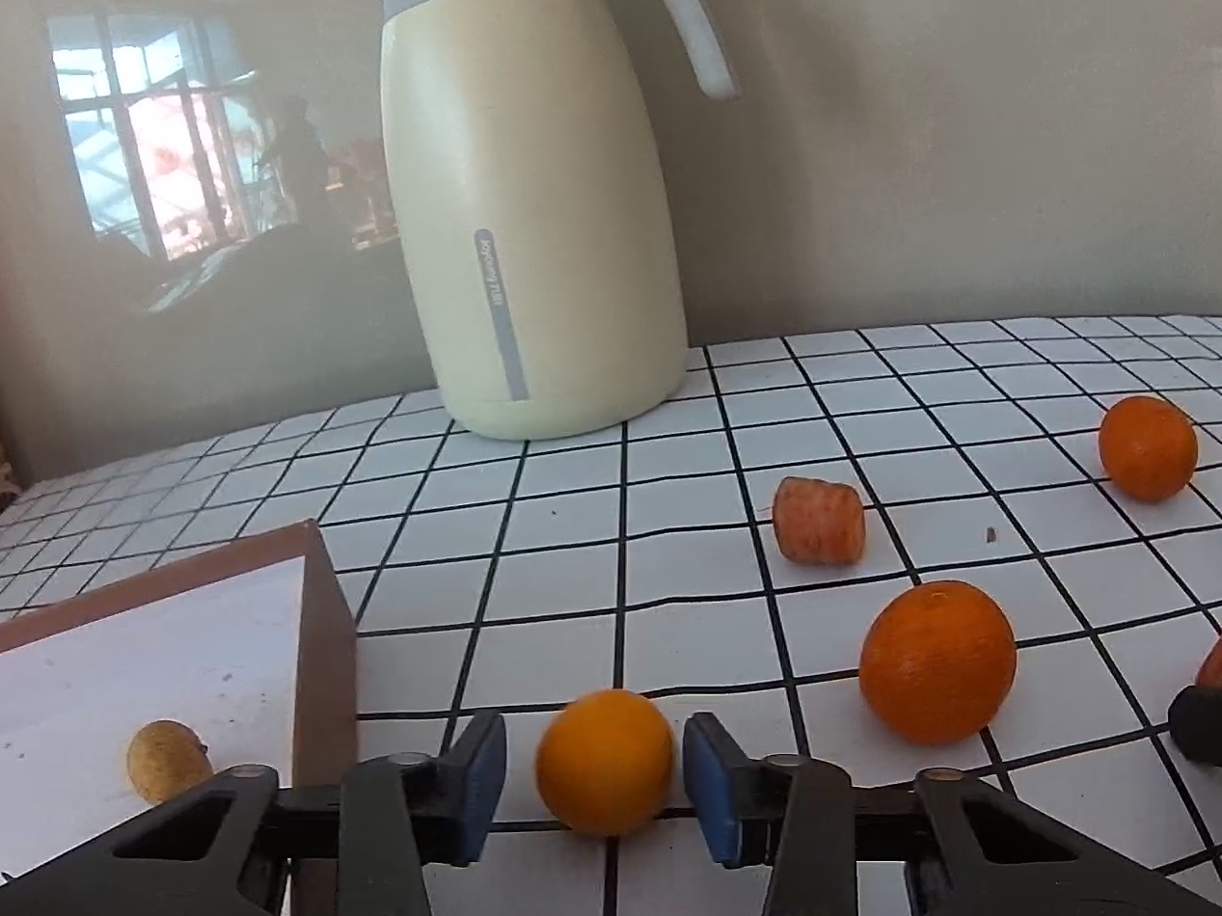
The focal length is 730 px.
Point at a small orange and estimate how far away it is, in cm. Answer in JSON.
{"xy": [605, 762], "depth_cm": 14.2}
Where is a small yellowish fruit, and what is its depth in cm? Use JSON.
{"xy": [166, 762], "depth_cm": 17.1}
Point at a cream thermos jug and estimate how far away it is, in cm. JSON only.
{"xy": [534, 208], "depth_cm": 28.6}
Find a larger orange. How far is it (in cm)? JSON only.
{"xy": [936, 660], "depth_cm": 15.1}
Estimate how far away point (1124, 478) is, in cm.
22.0
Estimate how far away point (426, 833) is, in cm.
9.9
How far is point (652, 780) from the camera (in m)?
0.14
